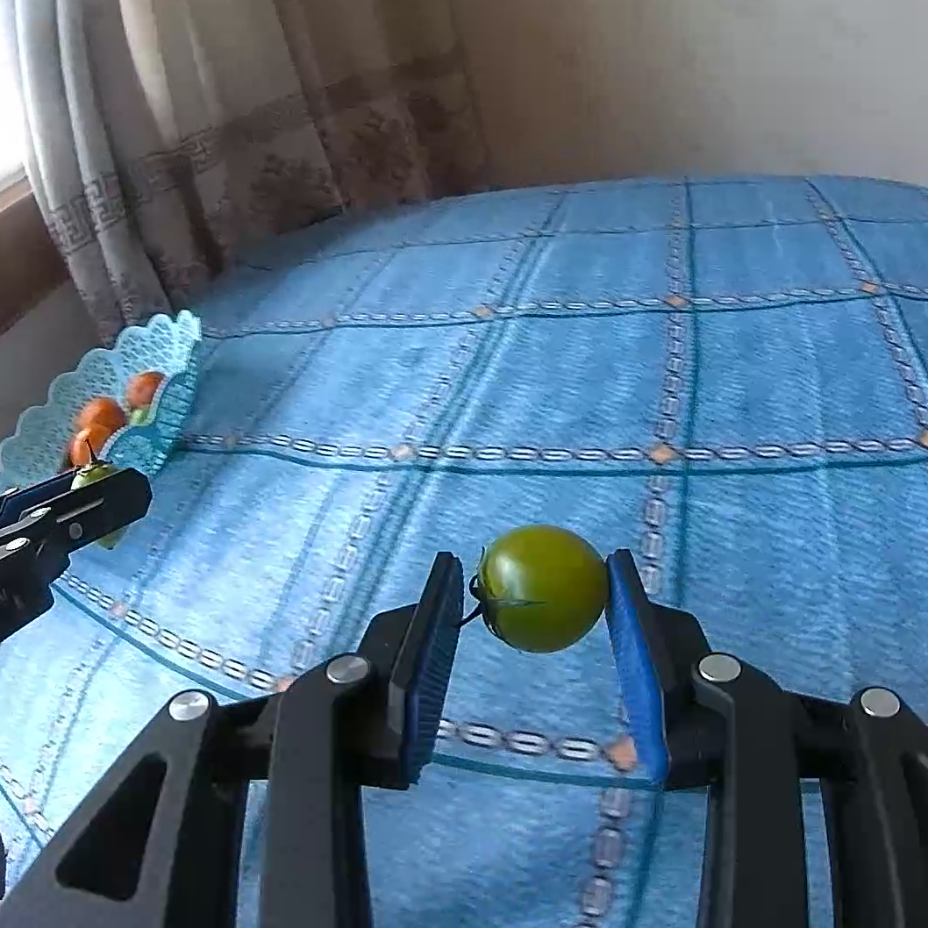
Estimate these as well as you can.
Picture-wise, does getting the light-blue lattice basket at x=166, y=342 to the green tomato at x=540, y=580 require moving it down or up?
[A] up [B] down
B
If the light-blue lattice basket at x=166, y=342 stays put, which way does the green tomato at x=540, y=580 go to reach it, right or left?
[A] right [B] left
B
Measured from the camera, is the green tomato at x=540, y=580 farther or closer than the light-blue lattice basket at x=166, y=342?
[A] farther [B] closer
B
